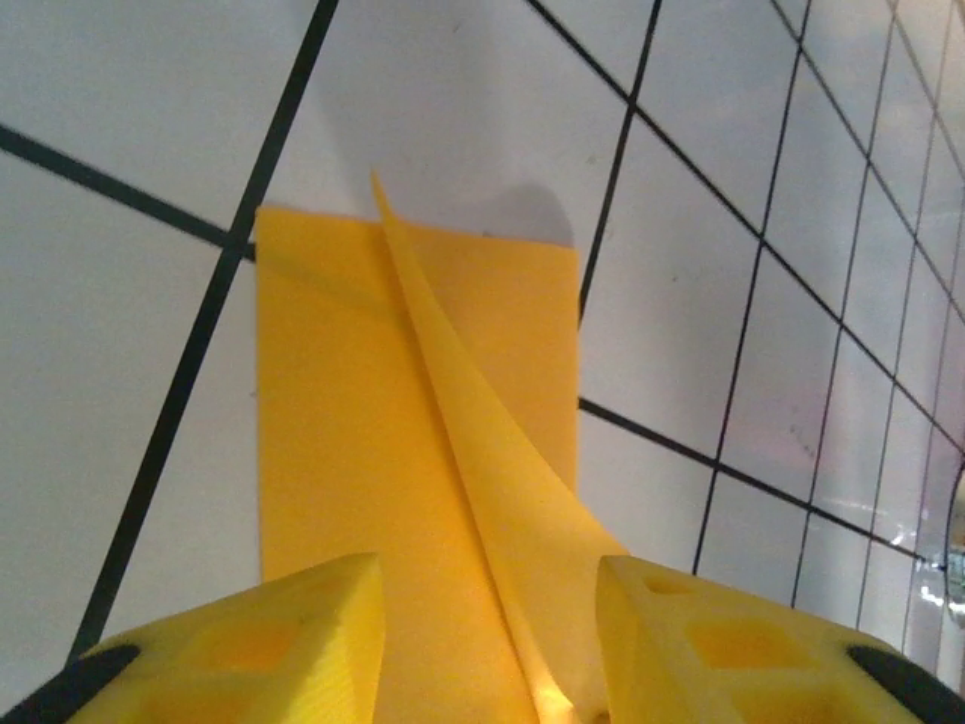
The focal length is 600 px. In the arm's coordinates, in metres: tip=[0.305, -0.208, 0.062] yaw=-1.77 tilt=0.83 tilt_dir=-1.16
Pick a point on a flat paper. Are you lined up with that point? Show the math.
Flat paper: pixel (347, 423)
Where the gripper would land if lowered vertically: (331, 514)
Offset right in the picture: about 0.004 m
Offset up in the picture: about 0.020 m
Picture right, in the arm's axes = (cos(yaw), sin(yaw)) = (cos(-1.77), sin(-1.77)) = (-0.198, -0.980)
Picture up, in the arm's axes = (-sin(yaw), cos(yaw)) = (0.980, -0.198)
Move = offset right * picture right + offset up * picture up = 0.004 * (-0.198, -0.980) + 0.020 * (0.980, -0.198) = (0.019, -0.008) m
New position = tip + move = (0.305, -0.208) + (0.019, -0.008) = (0.324, -0.216) m
Distance to move = sqrt(0.019^2 + (-0.008)^2) = 0.021 m
Lined up (within 0.02 m)? 0.021 >= 0.02, so no
